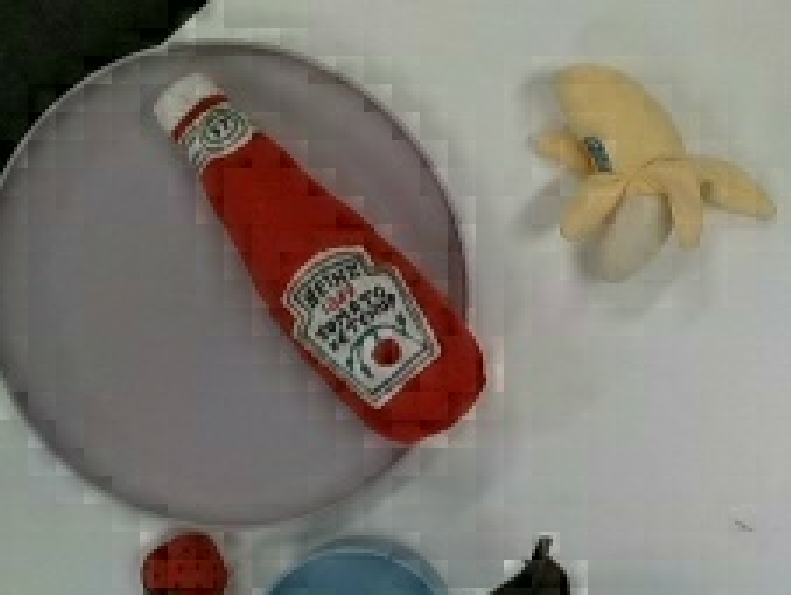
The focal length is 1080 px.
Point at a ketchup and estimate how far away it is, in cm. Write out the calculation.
Location: (327, 299)
Endpoints: (154, 109), (461, 416)
Span in the image = √((461 − 154)² + (416 − 109)²) = 434 px
Real span ≈ 22.1 cm
Distance from the camera = focal length × real span / span in the image = 1080 × 22.1 / 434 = 55.0 cm
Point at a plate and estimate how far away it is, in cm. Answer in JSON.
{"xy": [78, 351], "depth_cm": 55.5}
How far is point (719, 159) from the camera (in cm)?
58.1
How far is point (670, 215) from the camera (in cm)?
57.7
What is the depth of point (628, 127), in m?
0.569
